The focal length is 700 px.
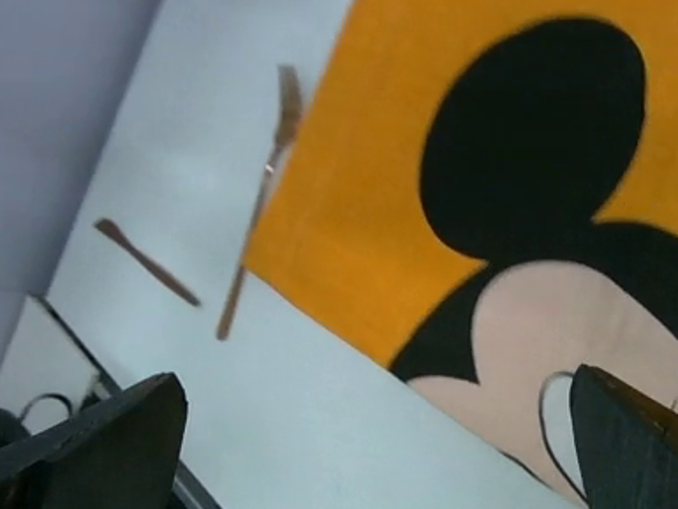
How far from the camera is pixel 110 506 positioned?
112 mm

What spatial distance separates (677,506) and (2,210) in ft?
2.48

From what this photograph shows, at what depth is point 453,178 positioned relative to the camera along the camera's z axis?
415 mm

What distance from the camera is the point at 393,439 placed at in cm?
40.4

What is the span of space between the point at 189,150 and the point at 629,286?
0.42m

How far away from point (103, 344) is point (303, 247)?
0.879ft

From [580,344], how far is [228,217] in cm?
31.8

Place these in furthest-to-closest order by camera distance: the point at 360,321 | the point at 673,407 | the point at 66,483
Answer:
1. the point at 360,321
2. the point at 673,407
3. the point at 66,483

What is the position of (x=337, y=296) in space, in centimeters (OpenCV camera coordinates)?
(-0.1, 2.8, 46.0)

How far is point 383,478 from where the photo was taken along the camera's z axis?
0.40 meters

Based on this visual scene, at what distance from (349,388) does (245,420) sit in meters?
0.10

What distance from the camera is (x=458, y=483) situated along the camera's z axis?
0.37 metres

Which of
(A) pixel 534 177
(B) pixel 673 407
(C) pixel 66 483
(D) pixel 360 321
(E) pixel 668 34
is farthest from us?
(D) pixel 360 321

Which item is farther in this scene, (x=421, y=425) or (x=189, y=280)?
(x=189, y=280)

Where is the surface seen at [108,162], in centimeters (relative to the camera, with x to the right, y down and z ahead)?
(-23.0, -9.1, 72.6)

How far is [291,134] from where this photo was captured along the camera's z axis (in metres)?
0.53

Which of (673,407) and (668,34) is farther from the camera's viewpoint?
(668,34)

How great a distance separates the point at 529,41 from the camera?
39.6cm

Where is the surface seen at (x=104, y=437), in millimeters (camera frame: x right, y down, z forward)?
(-37, 29, 112)

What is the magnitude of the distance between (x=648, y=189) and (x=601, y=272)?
4.6 centimetres

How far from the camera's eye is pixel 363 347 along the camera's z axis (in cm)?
43.5

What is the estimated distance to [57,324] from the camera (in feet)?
2.37
